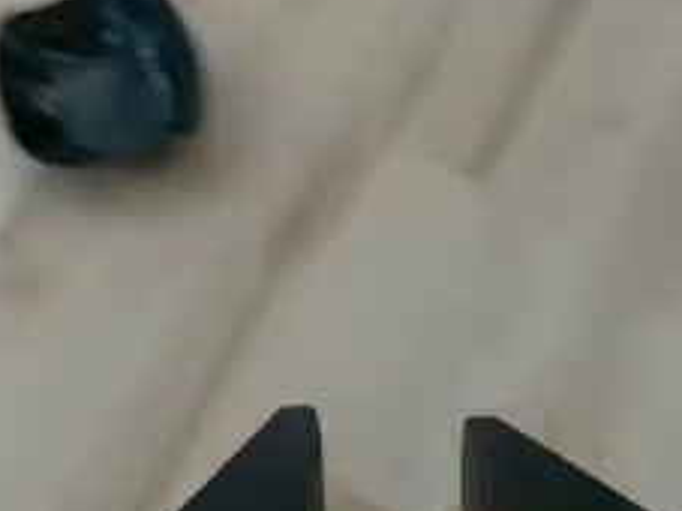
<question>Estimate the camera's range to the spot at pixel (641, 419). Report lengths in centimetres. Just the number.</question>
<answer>33.8</answer>
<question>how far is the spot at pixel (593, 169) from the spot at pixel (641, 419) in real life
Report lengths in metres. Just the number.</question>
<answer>0.098</answer>
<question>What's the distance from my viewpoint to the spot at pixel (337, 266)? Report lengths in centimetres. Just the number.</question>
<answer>37.7</answer>
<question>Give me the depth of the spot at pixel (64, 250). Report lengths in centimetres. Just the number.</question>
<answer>39.5</answer>
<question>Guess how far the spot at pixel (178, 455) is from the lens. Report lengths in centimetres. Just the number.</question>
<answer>35.5</answer>
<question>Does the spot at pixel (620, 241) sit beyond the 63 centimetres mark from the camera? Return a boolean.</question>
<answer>false</answer>
